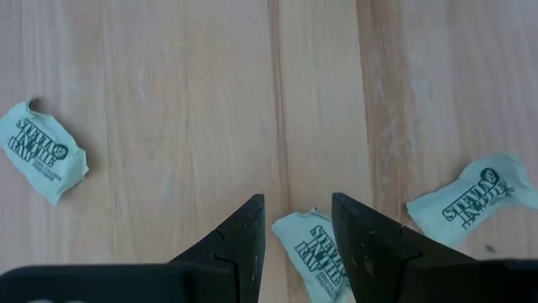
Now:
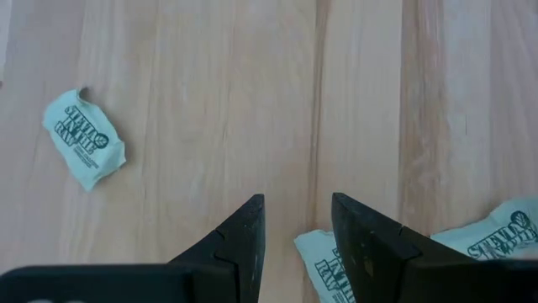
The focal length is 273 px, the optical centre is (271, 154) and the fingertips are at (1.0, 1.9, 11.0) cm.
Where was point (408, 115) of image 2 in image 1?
[372, 88]
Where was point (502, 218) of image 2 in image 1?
[472, 177]
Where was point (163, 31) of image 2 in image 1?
[110, 30]
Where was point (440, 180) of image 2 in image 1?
[410, 146]
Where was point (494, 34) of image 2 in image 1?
out of view
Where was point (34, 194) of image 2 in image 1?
out of view
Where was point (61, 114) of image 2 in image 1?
[13, 129]
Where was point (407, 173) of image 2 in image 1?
[376, 145]
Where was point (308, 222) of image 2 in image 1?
[284, 206]
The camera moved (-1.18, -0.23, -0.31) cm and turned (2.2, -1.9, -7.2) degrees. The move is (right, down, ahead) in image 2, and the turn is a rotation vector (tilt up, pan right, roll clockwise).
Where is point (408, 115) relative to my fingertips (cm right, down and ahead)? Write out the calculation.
Same point in image 1: (372, 88)
Lens distortion: small
Corrected for the turn = (372, 88) rotated by (-2.2, 1.9, 7.2) degrees = (388, 112)
Disparity in x = 388 - 408 = -20 px
Pixels from centre = 388 - 271 = 117 px
Depth = (focal length * move right - pixels from centre * move ahead) / disparity = (273 * (-1.18) - 117 * (-0.31)) / (-20) = (-322.14 - (-36.27)) / (-20) = -285.87 / (-20) = 14.3 cm
Right of the camera = (x - centre x) * depth / focal length = (408 - 271) * 14.3 / 273 = 7.2 cm
Down from the camera = (y - centre y) * depth / focal length = (115 - 154) * 14.3 / 273 = -2.0 cm
From the fingertips = (right, down, depth) - fingertips = (7.2, -2.0, 14.3) - (1.0, 1.9, 11.0) = (6.2, -3.9, 3.3) cm
Would the fingertips close on that exact spot? no
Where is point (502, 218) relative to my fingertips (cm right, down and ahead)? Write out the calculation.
Same point in image 1: (472, 177)
Lens distortion: small
Corrected for the turn = (472, 177) rotated by (-2.2, 1.9, 7.2) degrees = (482, 215)
Disparity in x = 482 - 502 = -20 px
Pixels from centre = 482 - 271 = 211 px
Depth = (focal length * move right - pixels from centre * move ahead) / disparity = (273 * (-1.18) - 211 * (-0.31)) / (-20) = (-322.14 - (-65.41)) / (-20) = -256.73 / (-20) = 12.8 cm
Right of the camera ~ 11.0 cm
Down from the camera ~ 3.0 cm
From the fingertips = (right, down, depth) - fingertips = (11.0, 3.0, 12.8) - (1.0, 1.9, 11.0) = (10.0, 1.1, 1.8) cm
Would the fingertips close on that exact spot? no
